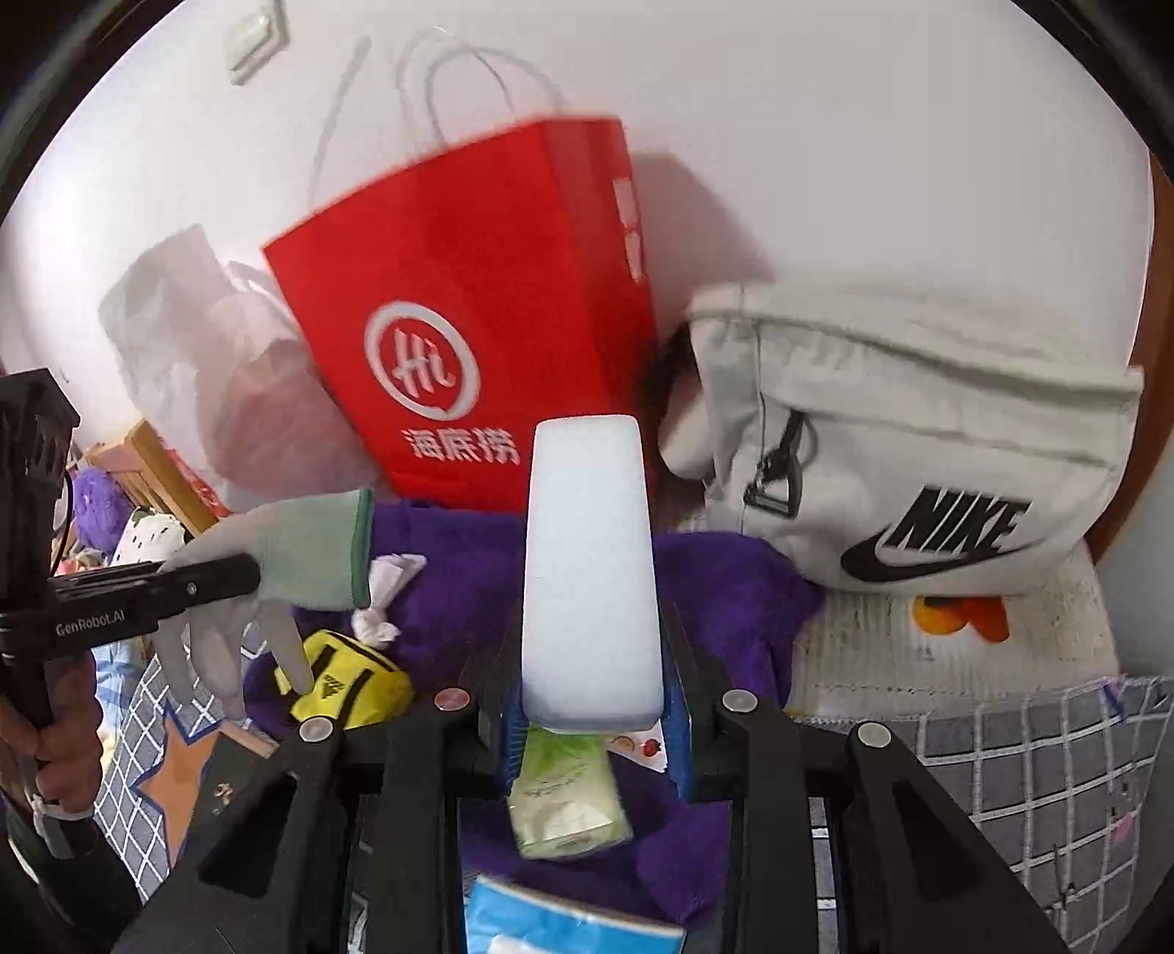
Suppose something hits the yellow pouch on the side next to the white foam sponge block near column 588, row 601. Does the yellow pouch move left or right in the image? Left
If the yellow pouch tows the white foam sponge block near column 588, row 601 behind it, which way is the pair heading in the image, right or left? Left
